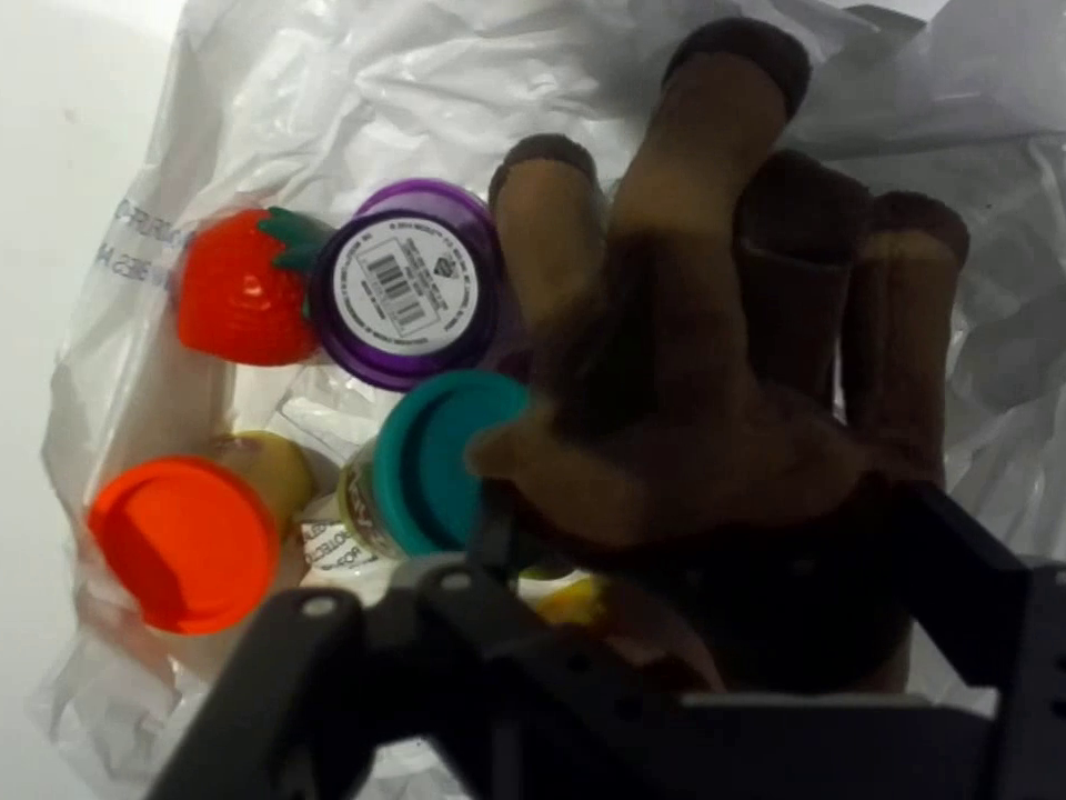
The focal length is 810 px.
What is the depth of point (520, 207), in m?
0.160
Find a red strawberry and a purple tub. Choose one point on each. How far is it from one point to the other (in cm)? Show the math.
Red strawberry: pixel (250, 262), depth ≈ 21.6 cm
Purple tub: pixel (403, 290), depth ≈ 20.4 cm
Difference in the image plane ≈ 4.4 cm
Depth difference = 21.6 − 20.4 = 1.2 cm
Distance = √(difference in the image plane² + depth difference²) = √(4.4² + 1.2²) = 4.6 cm
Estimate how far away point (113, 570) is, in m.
0.226
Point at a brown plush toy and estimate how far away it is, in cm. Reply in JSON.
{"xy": [694, 479], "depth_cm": 14.0}
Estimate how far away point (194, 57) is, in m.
0.207
